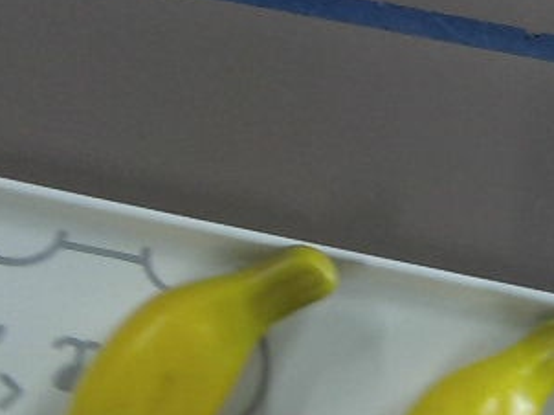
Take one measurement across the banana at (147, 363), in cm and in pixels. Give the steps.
Real span ≈ 3.6 cm
Edge pixels: (110, 338), (217, 410)
Span in pixels = sqrt((217 - 110)^2 + (410 - 338)^2) = 129 px
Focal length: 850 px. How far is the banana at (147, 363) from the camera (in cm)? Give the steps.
Depth = focal length * real span / span in pixels = 850 * 3.6 / 129 = 23.7 cm
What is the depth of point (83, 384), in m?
0.235
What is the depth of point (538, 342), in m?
0.267
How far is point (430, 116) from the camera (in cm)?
29.2
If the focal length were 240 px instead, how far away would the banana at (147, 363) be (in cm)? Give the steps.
Depth = focal length * real span / span in pixels = 240 * 3.6 / 129 = 6.7 cm
